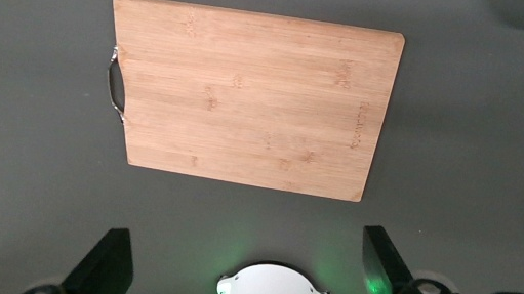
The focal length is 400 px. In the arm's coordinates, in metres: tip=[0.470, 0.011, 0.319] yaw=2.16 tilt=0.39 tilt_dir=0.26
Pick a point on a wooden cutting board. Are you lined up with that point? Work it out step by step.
Wooden cutting board: pixel (242, 97)
Spot straight below the gripper: (300, 34)
Offset right in the picture ≈ -0.071 m
Offset up in the picture ≈ -0.083 m
Picture right, in the arm's axes = (cos(yaw), sin(yaw)) = (cos(2.16), sin(2.16)) = (-0.556, 0.831)
Picture up, in the arm's axes = (-sin(yaw), cos(yaw)) = (-0.831, -0.556)
Move = offset right · picture right + offset up · picture up = -0.071 · (-0.556, 0.831) + (-0.083) · (-0.831, -0.556) = (0.108, -0.013) m
New position = tip + move = (0.470, 0.011) + (0.108, -0.013) = (0.578, -0.002) m
Length of the move = √(0.108² + (-0.013)²) = 0.109 m
Lined up (within 0.02 m)? 0.109 ≥ 0.02, so no
